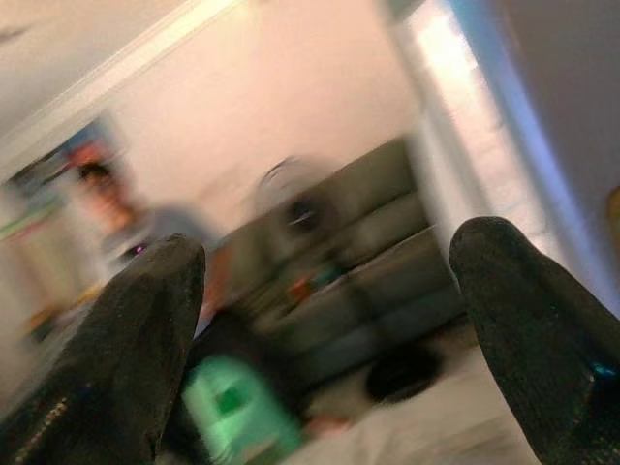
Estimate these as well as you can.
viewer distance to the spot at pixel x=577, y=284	6.9 cm
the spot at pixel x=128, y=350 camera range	6.1 cm
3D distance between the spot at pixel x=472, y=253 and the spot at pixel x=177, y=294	6.6 cm
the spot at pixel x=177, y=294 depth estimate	8.0 cm
